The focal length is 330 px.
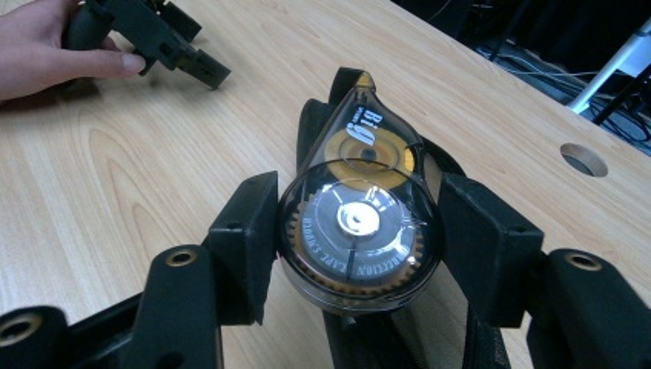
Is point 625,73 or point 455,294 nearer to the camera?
point 455,294

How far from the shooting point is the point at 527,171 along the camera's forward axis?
0.325 metres

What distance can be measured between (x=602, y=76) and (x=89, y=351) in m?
1.932

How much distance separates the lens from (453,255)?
0.089 m

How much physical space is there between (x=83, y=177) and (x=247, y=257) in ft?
0.763

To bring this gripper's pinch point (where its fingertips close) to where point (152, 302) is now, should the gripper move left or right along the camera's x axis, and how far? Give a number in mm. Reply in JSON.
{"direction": "left", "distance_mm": 38}

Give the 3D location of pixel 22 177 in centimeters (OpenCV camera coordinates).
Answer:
(-21.2, -0.5, 23.2)

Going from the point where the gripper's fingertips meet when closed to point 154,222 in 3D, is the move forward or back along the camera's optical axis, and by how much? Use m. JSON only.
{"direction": "forward", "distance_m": 0.114}

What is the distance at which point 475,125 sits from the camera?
1.183 feet

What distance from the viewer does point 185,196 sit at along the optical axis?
0.800 feet

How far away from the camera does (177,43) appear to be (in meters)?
0.258

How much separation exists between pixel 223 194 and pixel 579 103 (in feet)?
5.978

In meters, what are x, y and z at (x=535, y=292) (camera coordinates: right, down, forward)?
(0.044, 0.023, 0.069)

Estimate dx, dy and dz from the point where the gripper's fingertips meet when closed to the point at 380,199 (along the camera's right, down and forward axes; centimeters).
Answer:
(0.6, -0.2, -2.0)

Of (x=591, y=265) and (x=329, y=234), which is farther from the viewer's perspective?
(x=329, y=234)

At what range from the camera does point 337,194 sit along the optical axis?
0.092 meters

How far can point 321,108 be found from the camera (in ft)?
0.763

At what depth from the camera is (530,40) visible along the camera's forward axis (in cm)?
184.4

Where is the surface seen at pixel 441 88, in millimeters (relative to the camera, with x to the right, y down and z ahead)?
(139, -114, 396)

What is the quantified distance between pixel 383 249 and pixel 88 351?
0.215 ft

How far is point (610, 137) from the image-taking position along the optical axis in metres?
0.392

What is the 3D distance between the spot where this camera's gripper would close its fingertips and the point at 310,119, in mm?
127

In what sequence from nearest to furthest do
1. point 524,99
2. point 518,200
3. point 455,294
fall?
point 455,294 < point 518,200 < point 524,99

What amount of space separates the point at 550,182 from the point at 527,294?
1.004 feet

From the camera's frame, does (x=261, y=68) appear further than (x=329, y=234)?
Yes

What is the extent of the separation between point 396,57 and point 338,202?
1.265 feet

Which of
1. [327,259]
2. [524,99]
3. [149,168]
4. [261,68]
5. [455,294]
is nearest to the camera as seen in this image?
[327,259]
